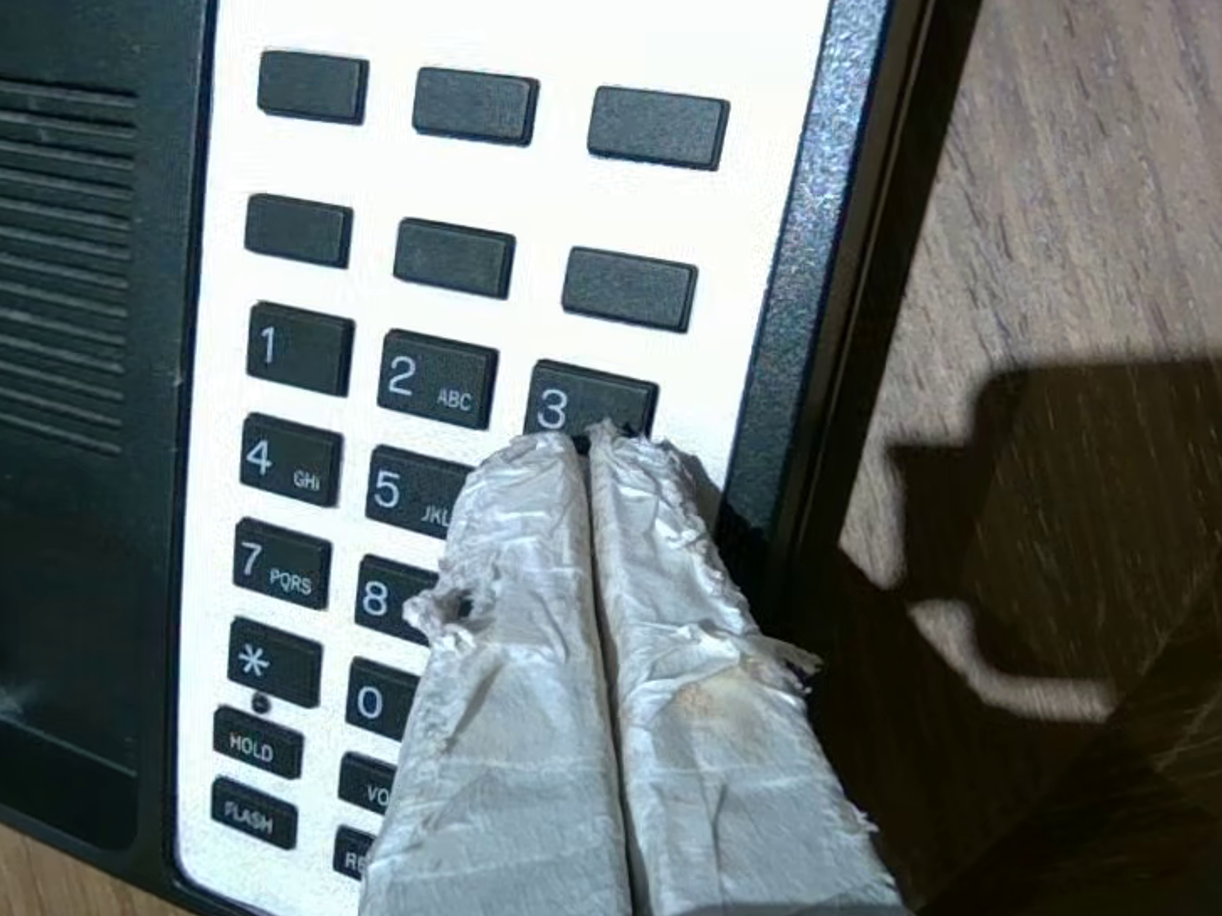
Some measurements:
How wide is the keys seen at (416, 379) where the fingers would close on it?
Edge to edge, the keys seen at (416, 379) spans 1.0 cm.
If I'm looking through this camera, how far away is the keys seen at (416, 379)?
Looking through the camera, the keys seen at (416, 379) is about 13.8 cm away.
